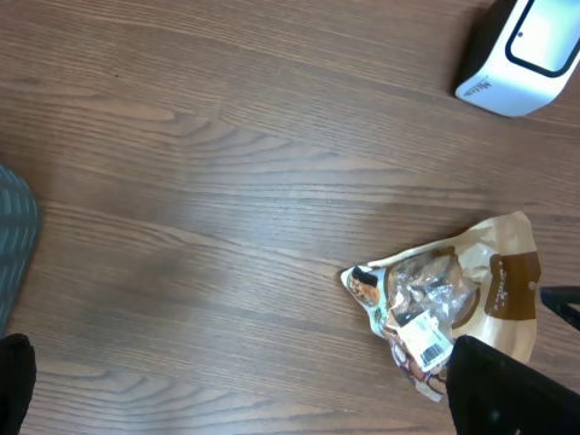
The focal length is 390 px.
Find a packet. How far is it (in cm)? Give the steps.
Position in the image: (453, 289)
Endpoints: (383, 338), (536, 284)
Span in pixels = sqrt((536 - 383)^2 + (338 - 284)^2) = 162 px
Real span ≈ 15.7 cm
Depth = focal length * real span / span in pixels = 390 * 15.7 / 162 = 37.8 cm
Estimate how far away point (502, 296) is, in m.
0.393
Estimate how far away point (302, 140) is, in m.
0.439
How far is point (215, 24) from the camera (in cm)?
43.2
